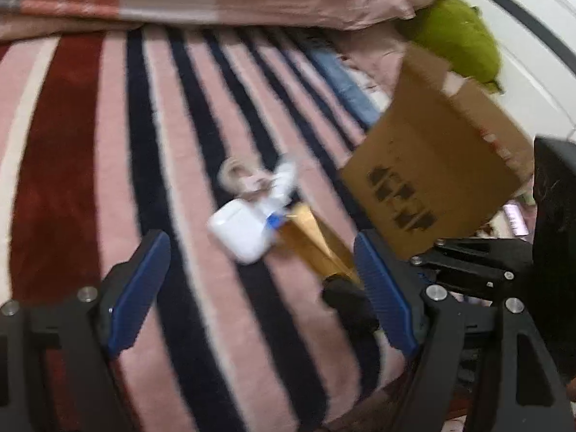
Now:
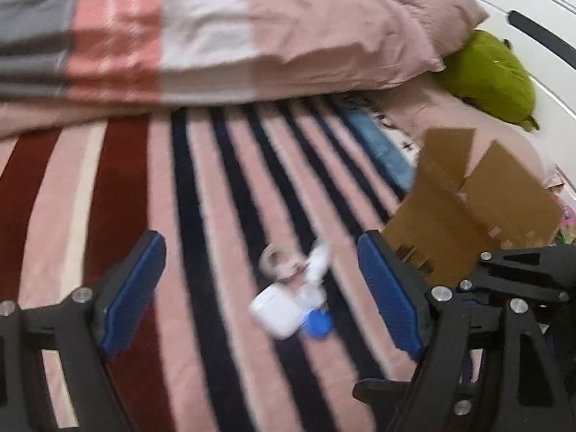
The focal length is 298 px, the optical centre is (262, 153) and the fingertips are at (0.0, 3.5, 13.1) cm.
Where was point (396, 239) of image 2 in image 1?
[369, 163]
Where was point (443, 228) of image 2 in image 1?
[426, 143]
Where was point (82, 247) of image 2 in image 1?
[19, 156]
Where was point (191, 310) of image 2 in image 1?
[140, 226]
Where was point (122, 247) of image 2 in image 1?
[64, 155]
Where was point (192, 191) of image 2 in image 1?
[145, 101]
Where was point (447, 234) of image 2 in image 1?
[430, 149]
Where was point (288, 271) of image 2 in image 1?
[251, 185]
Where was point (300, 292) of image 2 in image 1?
[265, 210]
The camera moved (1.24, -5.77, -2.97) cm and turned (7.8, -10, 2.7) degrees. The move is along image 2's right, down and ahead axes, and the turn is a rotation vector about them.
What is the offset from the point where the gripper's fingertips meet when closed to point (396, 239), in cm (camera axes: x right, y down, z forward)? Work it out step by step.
In image 1: (369, 163)
Lens distortion: too large to triangulate
Estimated depth ≈ 31.0 cm
Right of the camera ≈ 15.5 cm
Down from the camera ≈ 9.9 cm
From the fingertips = (right, down, depth) - fingertips = (15.5, 9.9, 31.0) - (0.0, 3.5, 13.1) = (15.5, 6.4, 17.9) cm
Between the fingers? no
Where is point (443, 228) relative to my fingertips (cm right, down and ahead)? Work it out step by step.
In image 1: (426, 143)
Lens distortion: too large to triangulate
Estimated depth ≈ 24.2 cm
Right of the camera ≈ 17.5 cm
Down from the camera ≈ 7.2 cm
From the fingertips = (right, down, depth) - fingertips = (17.5, 7.2, 24.2) - (0.0, 3.5, 13.1) = (17.5, 3.7, 11.1) cm
Between the fingers? no
